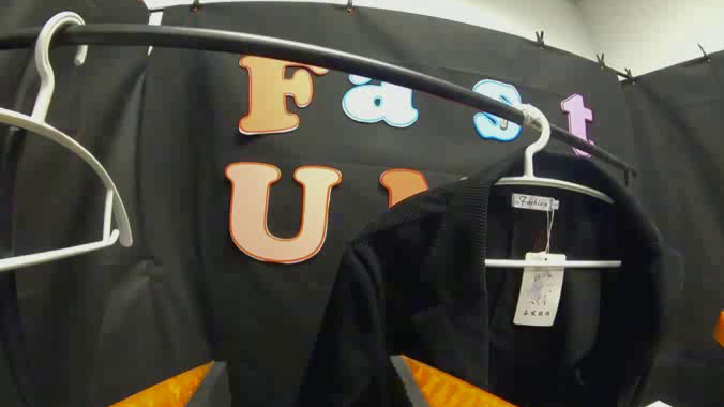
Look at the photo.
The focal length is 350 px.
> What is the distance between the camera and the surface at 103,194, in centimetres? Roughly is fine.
The surface at 103,194 appears at a camera distance of 65 centimetres.
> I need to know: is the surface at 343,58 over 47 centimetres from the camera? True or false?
false
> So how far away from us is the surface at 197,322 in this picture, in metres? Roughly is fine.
The surface at 197,322 has a depth from the camera of 0.90 metres.
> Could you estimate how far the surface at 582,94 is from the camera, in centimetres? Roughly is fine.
The camera sees the surface at 582,94 at a depth of 113 centimetres.
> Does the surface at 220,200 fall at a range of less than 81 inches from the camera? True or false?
true
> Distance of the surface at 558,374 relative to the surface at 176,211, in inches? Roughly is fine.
The surface at 558,374 lies at a distance from the surface at 176,211 of about 39 inches.
